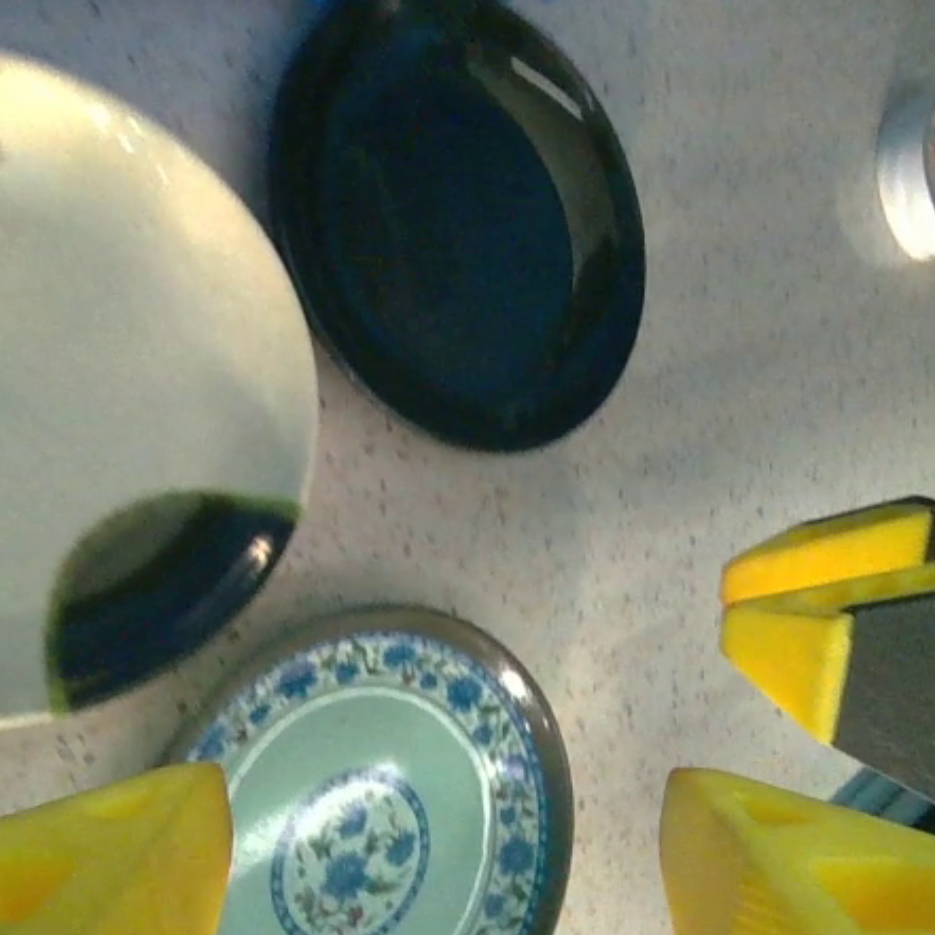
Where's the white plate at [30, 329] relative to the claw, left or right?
Left, as far as I can tell.
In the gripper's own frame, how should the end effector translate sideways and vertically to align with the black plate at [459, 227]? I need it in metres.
It's 0.004m to the right and 0.031m up.
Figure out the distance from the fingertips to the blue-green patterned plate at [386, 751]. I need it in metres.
Something like 0.168m.
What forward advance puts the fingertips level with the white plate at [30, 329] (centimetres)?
That'd be 13.0cm.
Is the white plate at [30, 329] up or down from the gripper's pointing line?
Move the gripper up.
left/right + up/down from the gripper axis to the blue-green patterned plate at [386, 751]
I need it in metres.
Go 0.018m to the left and 0.110m down.
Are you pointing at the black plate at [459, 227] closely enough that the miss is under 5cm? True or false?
true
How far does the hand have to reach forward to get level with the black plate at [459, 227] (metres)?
0.219m along the approach axis.
